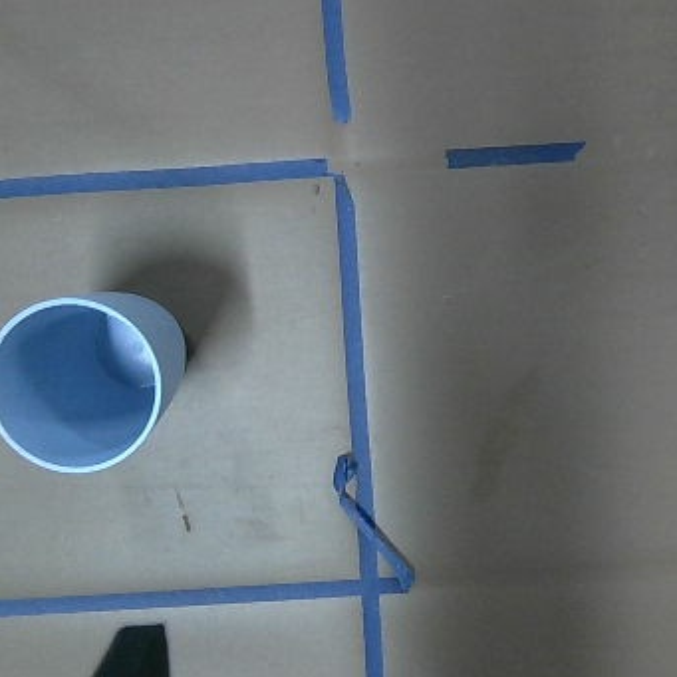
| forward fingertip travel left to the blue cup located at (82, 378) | 329mm |
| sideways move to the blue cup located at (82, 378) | Left 174mm |
